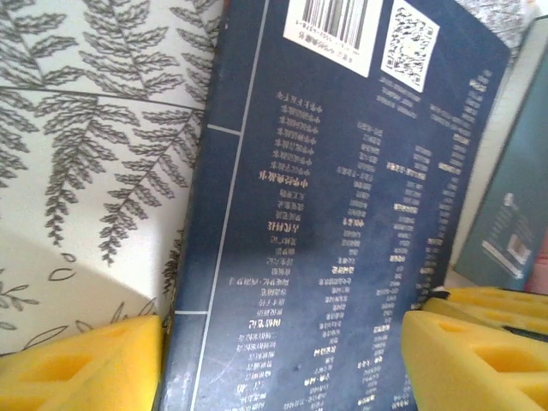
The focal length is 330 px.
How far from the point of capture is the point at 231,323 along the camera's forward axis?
9.6cm

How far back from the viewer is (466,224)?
15.8 cm

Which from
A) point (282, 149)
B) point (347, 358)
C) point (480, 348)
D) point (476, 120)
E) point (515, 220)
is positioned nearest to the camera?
point (480, 348)

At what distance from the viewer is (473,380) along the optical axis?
0.200ft

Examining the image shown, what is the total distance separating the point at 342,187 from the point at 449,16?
0.083 m

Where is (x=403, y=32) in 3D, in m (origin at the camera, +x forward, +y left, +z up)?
(0.116, -0.044, 0.061)

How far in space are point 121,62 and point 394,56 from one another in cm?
8.8

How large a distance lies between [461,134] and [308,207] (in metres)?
0.086

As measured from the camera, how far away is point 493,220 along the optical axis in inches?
6.77

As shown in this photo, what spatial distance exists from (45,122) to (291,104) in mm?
61

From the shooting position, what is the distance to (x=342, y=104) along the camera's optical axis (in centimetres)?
10.6

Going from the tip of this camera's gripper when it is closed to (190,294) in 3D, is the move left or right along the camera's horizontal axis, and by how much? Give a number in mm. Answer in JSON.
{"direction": "left", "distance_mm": 25}

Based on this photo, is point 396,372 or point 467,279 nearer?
point 396,372

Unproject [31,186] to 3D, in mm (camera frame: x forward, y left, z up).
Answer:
(73, 55, 4)

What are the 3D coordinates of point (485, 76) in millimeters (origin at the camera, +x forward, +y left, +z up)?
(147, -93, 58)

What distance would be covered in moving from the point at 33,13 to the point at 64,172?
3.3 centimetres

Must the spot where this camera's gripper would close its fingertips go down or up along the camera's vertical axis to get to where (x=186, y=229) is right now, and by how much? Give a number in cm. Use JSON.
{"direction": "up", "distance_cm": 2.8}

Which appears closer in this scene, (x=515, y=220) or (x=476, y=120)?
(x=476, y=120)

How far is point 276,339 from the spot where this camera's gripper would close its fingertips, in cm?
1.4

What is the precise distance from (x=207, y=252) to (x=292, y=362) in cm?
5.1

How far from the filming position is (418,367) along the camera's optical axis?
0.278 feet

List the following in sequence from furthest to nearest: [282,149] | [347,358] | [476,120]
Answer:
[476,120]
[347,358]
[282,149]

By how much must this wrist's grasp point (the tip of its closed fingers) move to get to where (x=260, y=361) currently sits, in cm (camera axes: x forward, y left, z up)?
(0.9, 0.7, -1.4)

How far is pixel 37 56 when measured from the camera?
71 mm

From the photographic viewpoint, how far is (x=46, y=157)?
0.243ft

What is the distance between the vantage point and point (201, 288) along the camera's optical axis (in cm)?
9.0

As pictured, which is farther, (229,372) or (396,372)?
(396,372)
